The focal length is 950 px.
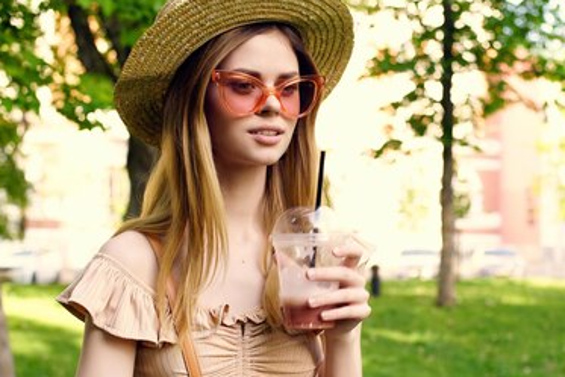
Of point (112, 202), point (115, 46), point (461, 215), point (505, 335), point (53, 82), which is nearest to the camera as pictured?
point (53, 82)

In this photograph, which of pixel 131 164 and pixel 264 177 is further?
pixel 131 164

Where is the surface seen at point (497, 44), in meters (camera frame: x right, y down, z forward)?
(3.21, -2.15, 14.11)

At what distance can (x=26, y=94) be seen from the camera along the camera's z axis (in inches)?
250

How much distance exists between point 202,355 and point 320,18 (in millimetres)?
782

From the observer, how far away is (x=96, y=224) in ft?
135

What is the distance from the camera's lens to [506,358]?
1077cm

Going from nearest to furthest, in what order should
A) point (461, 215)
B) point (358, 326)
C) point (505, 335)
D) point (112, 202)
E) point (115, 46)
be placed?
point (358, 326)
point (115, 46)
point (505, 335)
point (461, 215)
point (112, 202)

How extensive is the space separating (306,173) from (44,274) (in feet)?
110

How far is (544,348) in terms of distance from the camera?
37.2ft

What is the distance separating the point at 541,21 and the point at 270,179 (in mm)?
12102

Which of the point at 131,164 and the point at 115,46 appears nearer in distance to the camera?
the point at 115,46

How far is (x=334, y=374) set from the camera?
193 cm

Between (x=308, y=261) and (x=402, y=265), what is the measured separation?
125 ft

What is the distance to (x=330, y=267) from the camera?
1.80m

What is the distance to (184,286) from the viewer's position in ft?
6.16

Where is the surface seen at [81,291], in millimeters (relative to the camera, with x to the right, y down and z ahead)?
(-377, 193, 1798)

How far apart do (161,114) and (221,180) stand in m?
0.23

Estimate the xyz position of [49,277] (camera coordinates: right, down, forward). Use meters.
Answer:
(-8.38, 3.22, 34.57)

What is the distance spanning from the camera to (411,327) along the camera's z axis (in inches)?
528

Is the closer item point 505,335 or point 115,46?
point 115,46

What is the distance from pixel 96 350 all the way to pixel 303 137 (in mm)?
715

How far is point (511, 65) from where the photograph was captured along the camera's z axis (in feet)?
46.8
